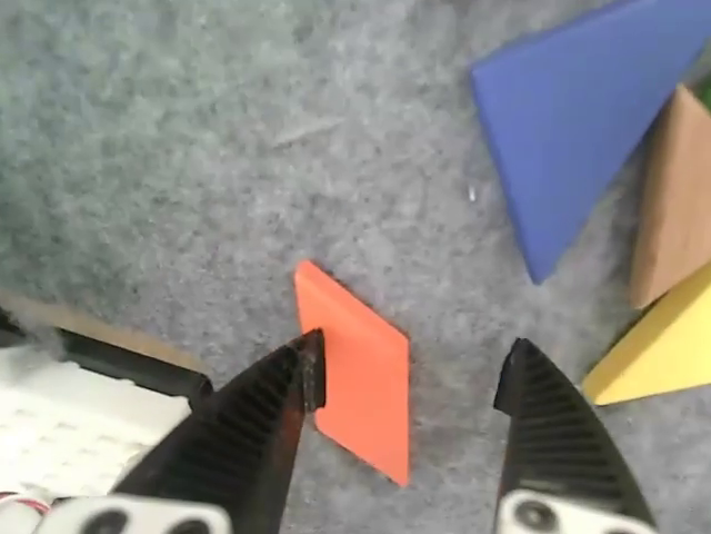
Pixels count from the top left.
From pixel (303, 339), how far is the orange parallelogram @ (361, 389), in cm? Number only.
2.2
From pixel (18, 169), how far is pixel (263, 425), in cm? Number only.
7.9
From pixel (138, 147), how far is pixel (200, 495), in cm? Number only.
7.1
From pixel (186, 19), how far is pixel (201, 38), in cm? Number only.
0.4
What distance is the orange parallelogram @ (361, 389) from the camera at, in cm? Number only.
12.8
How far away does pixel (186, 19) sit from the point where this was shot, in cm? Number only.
9.4
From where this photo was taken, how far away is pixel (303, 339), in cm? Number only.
11.8
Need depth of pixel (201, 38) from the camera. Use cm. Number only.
9.6
